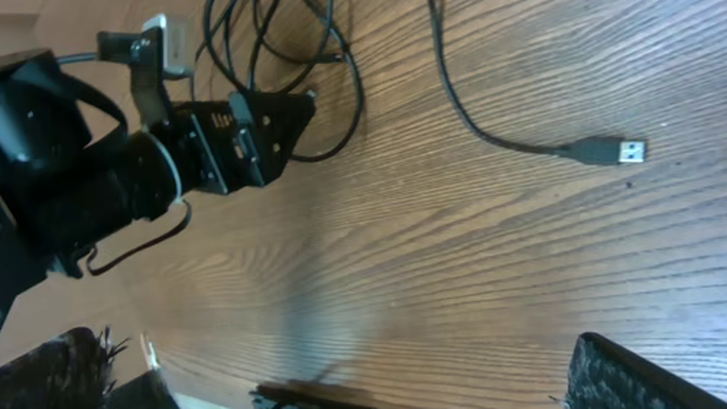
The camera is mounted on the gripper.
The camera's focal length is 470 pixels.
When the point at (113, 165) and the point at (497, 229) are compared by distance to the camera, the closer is the point at (113, 165).
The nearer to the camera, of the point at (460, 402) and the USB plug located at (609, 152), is the USB plug located at (609, 152).
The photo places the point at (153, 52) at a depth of 30.7 centimetres.
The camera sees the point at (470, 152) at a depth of 35.3 centimetres.
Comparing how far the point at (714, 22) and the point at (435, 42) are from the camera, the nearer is the point at (714, 22).
